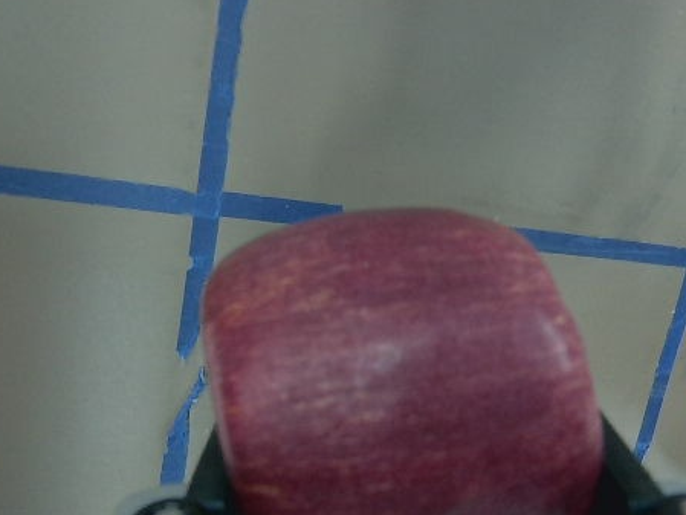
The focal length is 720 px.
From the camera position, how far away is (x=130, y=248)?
0.880 feet

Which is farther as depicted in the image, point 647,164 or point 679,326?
point 679,326

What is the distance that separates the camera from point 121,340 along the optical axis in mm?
276

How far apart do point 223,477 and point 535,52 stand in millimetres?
238

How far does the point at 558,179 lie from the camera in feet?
1.040

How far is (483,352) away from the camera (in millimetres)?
118

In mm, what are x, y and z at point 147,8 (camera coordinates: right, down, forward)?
(-68, -86, 251)

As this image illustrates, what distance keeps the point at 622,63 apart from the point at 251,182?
0.172m

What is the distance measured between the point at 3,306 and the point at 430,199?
169 mm

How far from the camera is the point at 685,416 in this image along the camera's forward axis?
37.5cm

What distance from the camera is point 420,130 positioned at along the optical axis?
0.292 m

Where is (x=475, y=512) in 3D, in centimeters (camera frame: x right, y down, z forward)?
(2.2, 4.2, 11.8)

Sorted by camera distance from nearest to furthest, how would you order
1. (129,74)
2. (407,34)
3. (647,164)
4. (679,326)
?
(129,74) < (407,34) < (647,164) < (679,326)

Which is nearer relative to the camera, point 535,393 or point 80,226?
point 535,393

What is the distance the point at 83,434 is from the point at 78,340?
39mm

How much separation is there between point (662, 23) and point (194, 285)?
9.11 inches

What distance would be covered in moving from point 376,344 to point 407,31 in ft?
0.640

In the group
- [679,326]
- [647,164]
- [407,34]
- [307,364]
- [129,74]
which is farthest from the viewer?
[679,326]

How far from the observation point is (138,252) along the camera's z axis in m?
0.269

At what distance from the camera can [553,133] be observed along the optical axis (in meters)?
0.311

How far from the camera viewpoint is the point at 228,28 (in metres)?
0.260

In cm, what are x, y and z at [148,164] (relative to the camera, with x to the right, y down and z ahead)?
(-7.1, -3.4, 26.3)

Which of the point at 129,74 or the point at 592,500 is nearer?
the point at 592,500
